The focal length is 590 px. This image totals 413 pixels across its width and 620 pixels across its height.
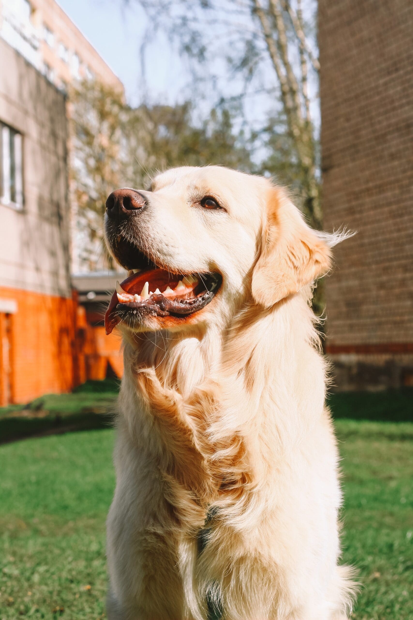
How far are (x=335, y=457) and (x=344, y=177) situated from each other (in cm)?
1148

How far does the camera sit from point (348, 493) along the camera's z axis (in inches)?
265

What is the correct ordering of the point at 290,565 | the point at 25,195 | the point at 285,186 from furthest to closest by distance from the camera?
the point at 25,195, the point at 285,186, the point at 290,565

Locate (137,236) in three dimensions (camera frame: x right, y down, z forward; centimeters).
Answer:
(-31, -33, 266)

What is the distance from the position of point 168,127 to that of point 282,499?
22041 mm

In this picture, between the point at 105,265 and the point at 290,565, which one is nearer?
the point at 290,565

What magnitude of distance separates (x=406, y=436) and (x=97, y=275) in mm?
14723

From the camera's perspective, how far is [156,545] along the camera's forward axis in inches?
93.5

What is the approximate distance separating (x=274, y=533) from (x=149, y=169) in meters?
2.99

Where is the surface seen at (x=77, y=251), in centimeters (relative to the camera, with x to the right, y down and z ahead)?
(-615, -277, 2827)

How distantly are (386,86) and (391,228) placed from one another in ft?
9.58

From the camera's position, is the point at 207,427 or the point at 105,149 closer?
the point at 207,427

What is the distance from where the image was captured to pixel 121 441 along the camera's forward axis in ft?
8.86

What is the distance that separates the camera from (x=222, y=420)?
2553 millimetres

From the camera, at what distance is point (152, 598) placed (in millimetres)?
2375

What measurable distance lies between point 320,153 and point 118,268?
48.2ft

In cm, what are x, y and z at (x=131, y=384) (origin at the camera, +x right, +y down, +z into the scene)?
(-33, 33, 262)

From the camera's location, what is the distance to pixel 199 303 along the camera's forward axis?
2719 mm

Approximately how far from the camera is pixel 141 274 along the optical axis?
2.81m

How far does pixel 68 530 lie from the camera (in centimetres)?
577

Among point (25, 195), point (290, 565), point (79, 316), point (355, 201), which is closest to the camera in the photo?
point (290, 565)

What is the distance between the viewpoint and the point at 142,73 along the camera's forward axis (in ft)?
53.9

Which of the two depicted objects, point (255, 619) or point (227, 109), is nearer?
point (255, 619)
